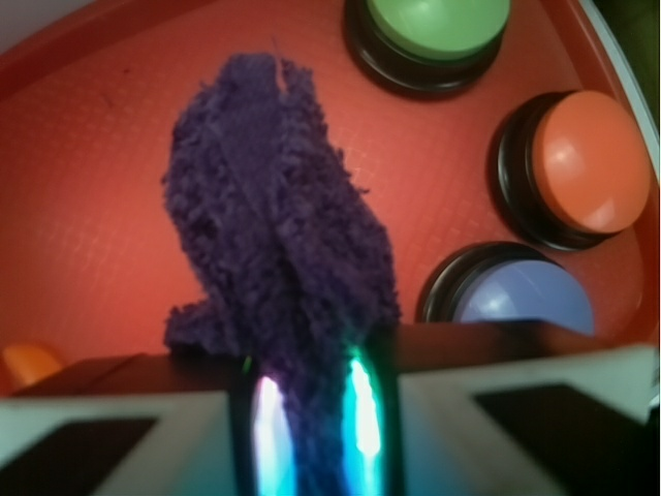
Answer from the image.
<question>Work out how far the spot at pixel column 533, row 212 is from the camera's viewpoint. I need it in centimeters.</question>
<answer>Roughly 16.2 cm</answer>
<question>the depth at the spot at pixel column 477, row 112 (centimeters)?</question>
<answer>Roughly 18.6 cm</answer>
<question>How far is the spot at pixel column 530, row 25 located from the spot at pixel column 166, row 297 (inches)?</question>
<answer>Roughly 10.3 in</answer>
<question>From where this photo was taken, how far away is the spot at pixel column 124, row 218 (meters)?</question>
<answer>Roughly 0.184 m</answer>
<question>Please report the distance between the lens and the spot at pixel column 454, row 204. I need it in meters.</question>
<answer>Roughly 0.185 m</answer>
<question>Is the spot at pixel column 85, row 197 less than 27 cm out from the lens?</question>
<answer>Yes</answer>
